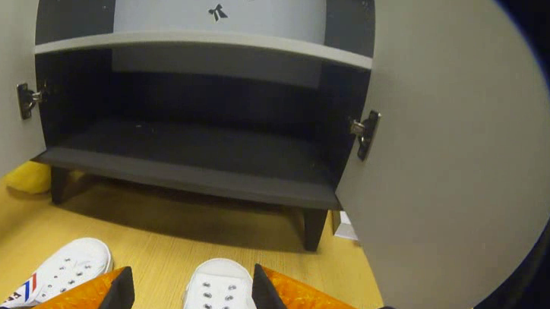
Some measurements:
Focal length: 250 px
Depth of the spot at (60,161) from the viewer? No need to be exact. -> 25 centimetres
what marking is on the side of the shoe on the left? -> it has red and blue stripes on its side.
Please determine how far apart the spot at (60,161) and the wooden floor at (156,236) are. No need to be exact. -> 21 centimetres
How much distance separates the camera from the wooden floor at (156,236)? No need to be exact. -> 33 centimetres
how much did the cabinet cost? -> can't tell from the photo
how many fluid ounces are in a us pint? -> 16 fluid ounces
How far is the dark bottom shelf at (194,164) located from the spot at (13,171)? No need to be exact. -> 37 centimetres
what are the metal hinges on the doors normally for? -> letting the doors swing open and shut
